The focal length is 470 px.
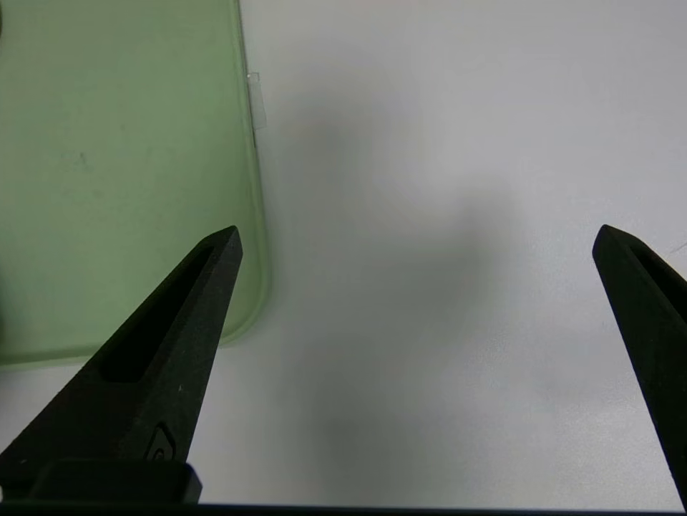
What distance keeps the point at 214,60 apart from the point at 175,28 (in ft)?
0.103

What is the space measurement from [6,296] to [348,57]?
0.242 metres

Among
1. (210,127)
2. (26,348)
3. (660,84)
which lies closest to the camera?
(660,84)

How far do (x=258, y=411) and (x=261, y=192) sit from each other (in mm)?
114

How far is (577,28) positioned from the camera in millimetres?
212

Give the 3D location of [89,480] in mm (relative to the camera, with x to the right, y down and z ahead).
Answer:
(-30, 26, 56)

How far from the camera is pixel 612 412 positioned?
20.0cm

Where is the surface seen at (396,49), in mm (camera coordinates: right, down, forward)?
(27, -106, 235)

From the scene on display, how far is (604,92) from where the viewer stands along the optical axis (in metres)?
0.208

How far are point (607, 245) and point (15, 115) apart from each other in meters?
0.327

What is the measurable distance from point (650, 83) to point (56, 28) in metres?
0.325

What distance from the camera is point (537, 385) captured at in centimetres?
20.9

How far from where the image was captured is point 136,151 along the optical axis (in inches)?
10.52

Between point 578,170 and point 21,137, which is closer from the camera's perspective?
point 578,170

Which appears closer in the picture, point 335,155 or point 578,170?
point 578,170

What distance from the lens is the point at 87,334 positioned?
0.271 metres

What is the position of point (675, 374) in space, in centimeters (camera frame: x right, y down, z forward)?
(5.8, 2.0, 7.7)

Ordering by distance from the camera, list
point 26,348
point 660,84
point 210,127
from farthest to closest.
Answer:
point 26,348 > point 210,127 > point 660,84

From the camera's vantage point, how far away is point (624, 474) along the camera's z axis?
0.197 metres

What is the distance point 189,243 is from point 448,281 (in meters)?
0.139

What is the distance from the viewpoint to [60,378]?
27.7 cm

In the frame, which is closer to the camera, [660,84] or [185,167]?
[660,84]

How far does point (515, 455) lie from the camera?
8.27 inches
